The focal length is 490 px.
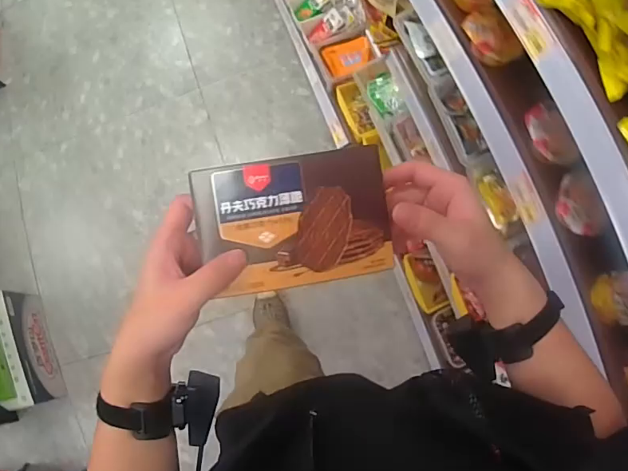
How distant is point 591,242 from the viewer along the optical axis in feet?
2.292

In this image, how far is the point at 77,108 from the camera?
5.634 feet

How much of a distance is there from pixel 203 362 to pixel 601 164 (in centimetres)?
141.3

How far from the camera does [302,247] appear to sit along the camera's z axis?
0.378 m

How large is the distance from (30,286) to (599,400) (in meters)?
1.746

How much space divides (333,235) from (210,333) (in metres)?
1.300

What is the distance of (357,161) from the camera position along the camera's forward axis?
1.244ft

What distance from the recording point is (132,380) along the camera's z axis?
1.214 ft

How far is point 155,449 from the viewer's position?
1.274ft

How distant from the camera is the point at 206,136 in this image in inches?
67.09

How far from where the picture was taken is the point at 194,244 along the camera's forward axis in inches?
15.54

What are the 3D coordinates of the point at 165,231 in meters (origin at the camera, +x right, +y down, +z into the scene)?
(-0.121, -0.002, 0.387)

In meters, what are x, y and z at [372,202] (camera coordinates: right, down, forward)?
(0.046, -0.026, 0.384)

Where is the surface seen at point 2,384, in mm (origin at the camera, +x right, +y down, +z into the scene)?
(-949, 506, 1258)

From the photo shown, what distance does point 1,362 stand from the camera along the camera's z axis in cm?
127.3
